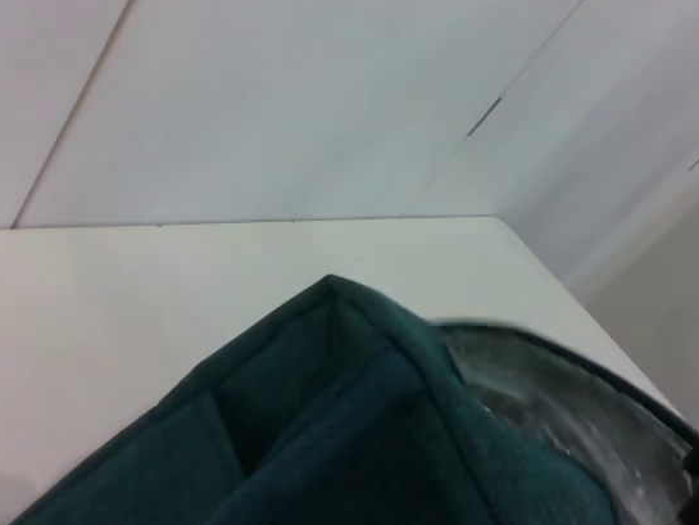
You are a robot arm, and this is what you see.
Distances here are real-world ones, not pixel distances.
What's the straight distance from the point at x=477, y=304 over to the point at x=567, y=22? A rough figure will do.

0.25 meters.

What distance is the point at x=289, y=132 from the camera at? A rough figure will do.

0.50 meters.

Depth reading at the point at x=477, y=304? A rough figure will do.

0.71 meters.

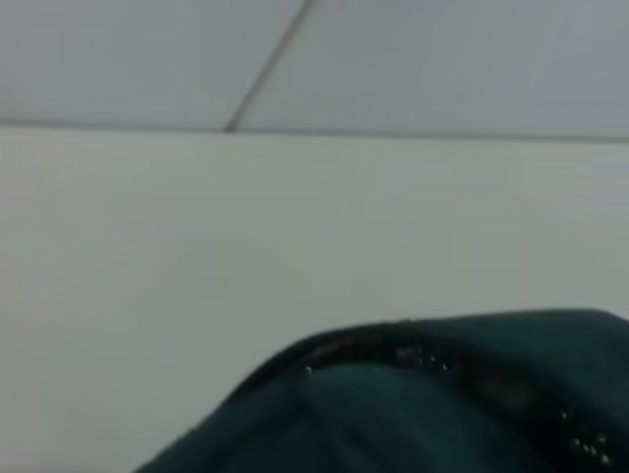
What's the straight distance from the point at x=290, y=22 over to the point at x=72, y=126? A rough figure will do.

0.09 meters.

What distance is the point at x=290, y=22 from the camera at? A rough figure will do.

0.47 meters.

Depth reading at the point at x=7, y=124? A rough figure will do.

0.46 meters.

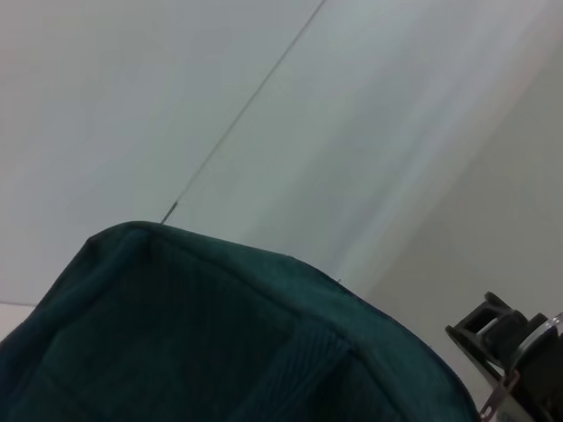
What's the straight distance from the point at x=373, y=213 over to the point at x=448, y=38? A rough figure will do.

0.38 meters.

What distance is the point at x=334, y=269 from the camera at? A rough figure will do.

1.33 meters.

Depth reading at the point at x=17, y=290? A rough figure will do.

0.58 meters.

